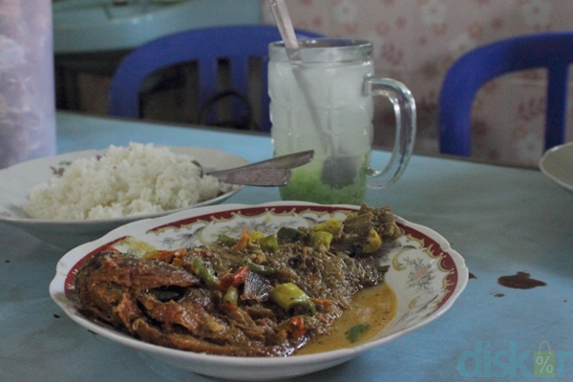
The straight-line distance between pixel x=316, y=188 and the plate of rice seen at x=99, y=190 is 0.16 m.
The straight-line distance between the glass mug seen at x=335, y=118 and the metal spoon seen at x=263, y=170 is 0.07 m.
The straight-line distance between pixel x=314, y=191 and pixel x=567, y=248 is 0.19 m.
The straight-line distance between the green chili pepper seen at x=291, y=297 and pixel x=358, y=169 is 0.21 m.
From the lens, the green chili pepper seen at x=291, y=297 is about 0.58 m away.
The distance from the camera to the glass mug is 0.76 m.
Measured from the camera, the plate of rice seen at x=99, y=190 is 0.73 m away.
The metal spoon seen at x=263, y=170 appears at a camera distance of 0.74 m.
